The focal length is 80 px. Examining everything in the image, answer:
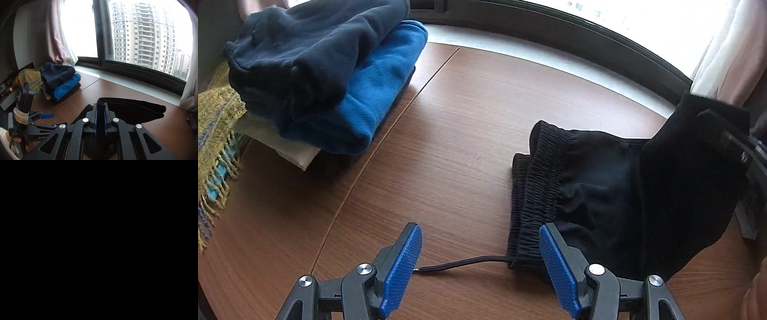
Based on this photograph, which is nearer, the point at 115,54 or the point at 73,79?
the point at 73,79

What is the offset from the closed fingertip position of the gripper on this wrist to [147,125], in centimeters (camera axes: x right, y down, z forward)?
(18.6, 12.8, 9.1)

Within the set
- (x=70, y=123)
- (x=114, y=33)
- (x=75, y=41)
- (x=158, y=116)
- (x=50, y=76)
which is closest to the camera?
(x=158, y=116)

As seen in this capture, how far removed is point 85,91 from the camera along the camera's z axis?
17.16 inches

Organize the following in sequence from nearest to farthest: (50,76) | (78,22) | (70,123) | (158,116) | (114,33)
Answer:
(158,116) → (70,123) → (50,76) → (114,33) → (78,22)

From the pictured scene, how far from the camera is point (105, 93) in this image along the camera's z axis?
408 millimetres

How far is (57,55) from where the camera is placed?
717mm

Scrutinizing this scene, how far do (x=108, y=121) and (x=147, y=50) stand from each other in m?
0.533

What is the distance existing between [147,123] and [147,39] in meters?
0.486

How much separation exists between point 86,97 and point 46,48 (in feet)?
2.420

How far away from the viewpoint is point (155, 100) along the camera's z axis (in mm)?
319

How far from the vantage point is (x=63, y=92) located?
0.328 meters

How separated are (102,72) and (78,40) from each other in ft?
1.528

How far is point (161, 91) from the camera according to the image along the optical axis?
1.204 feet

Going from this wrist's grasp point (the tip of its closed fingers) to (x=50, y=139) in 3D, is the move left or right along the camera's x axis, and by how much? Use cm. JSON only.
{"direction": "left", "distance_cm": 4.6}

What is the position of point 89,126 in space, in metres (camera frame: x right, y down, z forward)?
(-0.012, 0.046, 0.072)

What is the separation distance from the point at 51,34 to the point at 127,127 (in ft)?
3.228

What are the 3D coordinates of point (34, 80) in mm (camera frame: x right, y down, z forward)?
(-616, -34, 517)

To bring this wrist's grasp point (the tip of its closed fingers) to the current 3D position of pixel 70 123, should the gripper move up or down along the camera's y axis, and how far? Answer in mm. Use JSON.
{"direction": "down", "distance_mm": 128}

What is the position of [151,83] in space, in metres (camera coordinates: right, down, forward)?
(0.340, -0.005, 0.421)

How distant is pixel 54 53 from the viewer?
2.312ft

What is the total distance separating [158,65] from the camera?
39.5cm

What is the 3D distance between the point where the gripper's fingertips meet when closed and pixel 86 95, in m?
0.285

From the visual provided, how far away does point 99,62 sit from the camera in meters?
0.626

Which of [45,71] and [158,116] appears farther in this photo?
[45,71]

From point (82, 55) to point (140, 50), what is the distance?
23.37 inches

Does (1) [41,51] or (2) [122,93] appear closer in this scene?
(2) [122,93]
